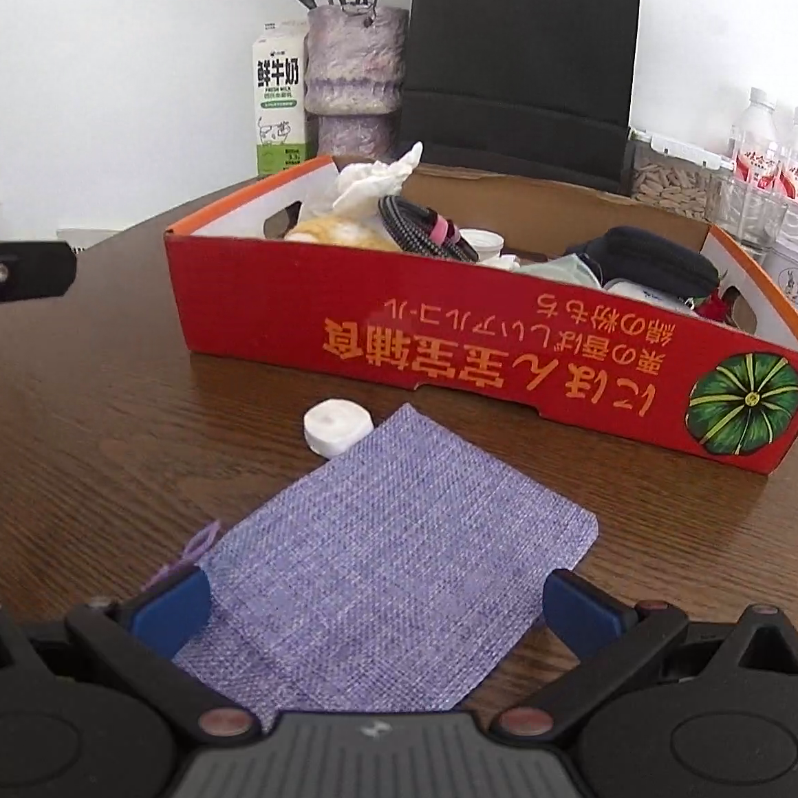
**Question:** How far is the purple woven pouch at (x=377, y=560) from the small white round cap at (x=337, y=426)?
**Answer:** Best guess: 6.5 cm.

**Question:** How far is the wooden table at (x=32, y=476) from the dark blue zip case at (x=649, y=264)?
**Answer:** Best guess: 32.5 cm.

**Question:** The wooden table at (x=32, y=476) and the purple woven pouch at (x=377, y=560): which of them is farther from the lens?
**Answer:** The wooden table lies farther out.

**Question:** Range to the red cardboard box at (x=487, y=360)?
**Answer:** I'd estimate 21.8 cm.

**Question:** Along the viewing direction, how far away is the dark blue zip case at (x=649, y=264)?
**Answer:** Depth: 23.2 cm.

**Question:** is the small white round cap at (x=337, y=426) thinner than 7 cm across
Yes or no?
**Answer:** Yes

